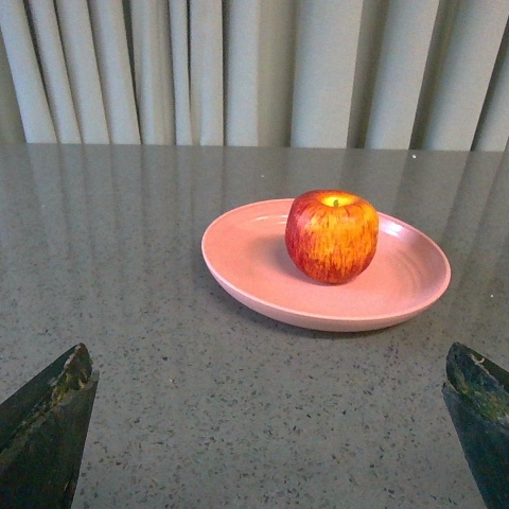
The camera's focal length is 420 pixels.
- Report the distance the plate at (x=245, y=260) lies ahead of the fingertips along the gripper's heading. Measure in cm. Round it. Write numbers in words.
- twenty-four centimetres
